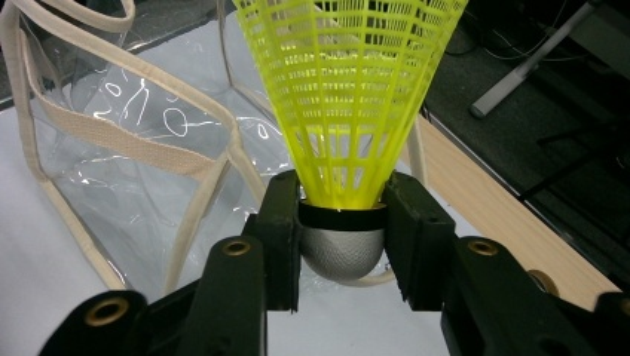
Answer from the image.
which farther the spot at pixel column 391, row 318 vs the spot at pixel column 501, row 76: The spot at pixel column 501, row 76
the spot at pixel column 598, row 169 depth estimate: 127cm
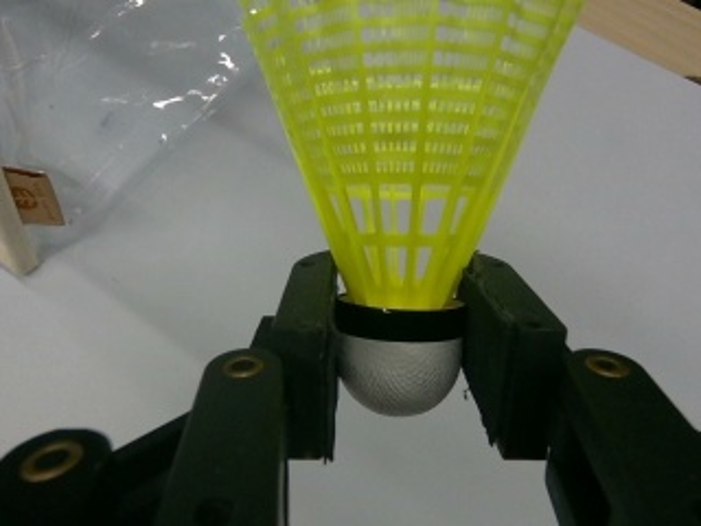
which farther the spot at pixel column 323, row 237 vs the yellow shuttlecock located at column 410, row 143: The spot at pixel column 323, row 237
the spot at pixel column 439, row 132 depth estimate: 7cm
